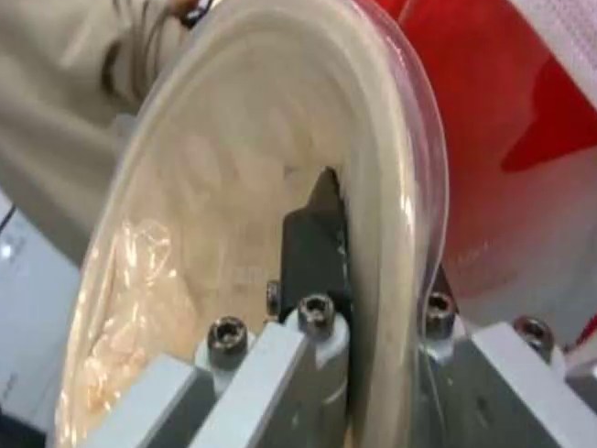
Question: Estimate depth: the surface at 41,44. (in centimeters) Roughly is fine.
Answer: About 72 cm.

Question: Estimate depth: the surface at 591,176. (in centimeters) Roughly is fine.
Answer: About 17 cm.

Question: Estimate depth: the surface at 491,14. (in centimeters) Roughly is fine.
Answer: About 14 cm.

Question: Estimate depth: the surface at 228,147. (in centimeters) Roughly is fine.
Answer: About 18 cm.

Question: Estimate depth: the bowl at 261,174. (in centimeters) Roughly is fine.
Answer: About 17 cm.

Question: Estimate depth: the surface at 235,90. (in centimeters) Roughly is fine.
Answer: About 17 cm.

